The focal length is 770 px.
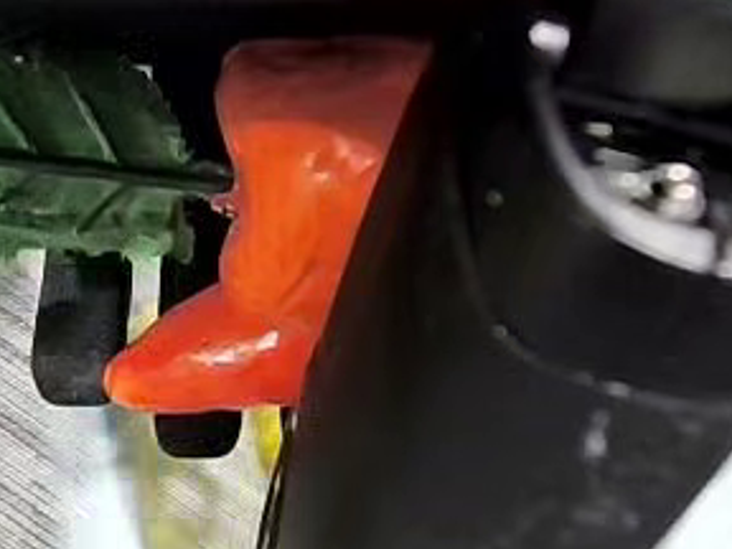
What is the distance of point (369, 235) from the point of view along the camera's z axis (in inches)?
2.47

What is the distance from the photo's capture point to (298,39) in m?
0.082

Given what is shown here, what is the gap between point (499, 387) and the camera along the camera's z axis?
0.053 m

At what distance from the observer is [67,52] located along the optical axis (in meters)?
0.103

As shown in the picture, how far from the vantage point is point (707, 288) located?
0.047m

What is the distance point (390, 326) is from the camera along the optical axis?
0.057 m

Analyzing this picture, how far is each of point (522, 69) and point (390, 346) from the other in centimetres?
2.2

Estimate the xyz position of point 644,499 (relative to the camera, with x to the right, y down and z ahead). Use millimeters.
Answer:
(20, 16, 58)

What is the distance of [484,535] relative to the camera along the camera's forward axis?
2.46 inches

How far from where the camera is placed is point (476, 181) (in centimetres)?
5.0

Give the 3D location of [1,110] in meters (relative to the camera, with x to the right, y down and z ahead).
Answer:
(-0.051, -0.023, 0.102)

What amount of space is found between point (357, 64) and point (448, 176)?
3.1 cm

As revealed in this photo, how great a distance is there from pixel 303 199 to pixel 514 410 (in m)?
0.033

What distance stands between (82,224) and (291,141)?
57 mm

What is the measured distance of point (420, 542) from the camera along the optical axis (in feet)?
0.213

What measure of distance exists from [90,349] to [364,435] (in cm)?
9.7

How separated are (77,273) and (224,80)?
3.16 inches

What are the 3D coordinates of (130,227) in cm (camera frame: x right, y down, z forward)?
(-3.8, -0.8, 12.1)
